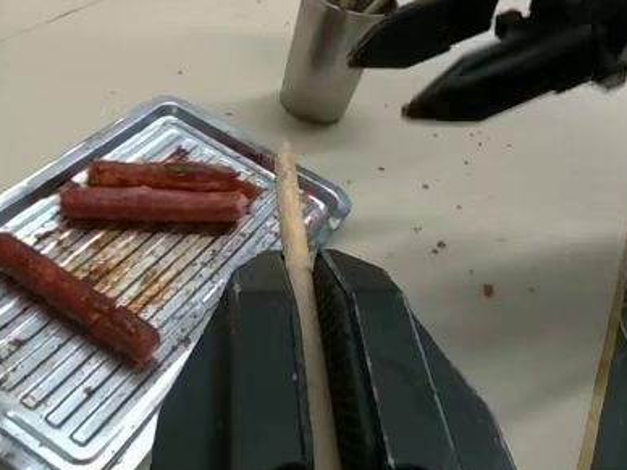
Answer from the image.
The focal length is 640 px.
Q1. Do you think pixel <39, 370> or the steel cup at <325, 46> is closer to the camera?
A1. Pixel <39, 370>

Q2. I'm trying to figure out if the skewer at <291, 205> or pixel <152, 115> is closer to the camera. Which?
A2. The skewer at <291, 205>

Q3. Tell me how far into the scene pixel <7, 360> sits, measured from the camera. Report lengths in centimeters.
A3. Roughly 24.3 cm

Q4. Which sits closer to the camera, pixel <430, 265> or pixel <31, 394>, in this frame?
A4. Pixel <31, 394>

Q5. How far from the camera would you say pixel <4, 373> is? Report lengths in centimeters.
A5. Roughly 23.8 cm

